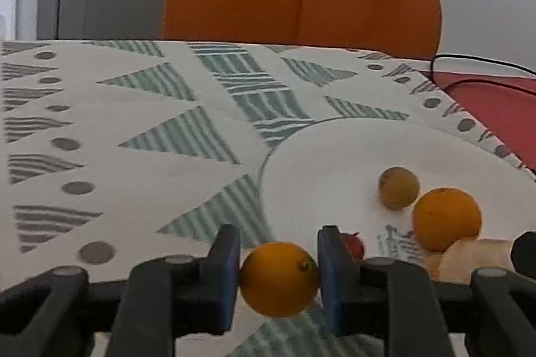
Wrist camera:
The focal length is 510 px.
Question: Is the brown fruit at <399, 188> narrow enough to be grasped by fingers that can open only to 5 centimeters? True or false?
Answer: True.

Question: Given that the white plate at <493, 165> won't move, must the brown fruit at <399, 188> go left or right to reach it?
Answer: Right.

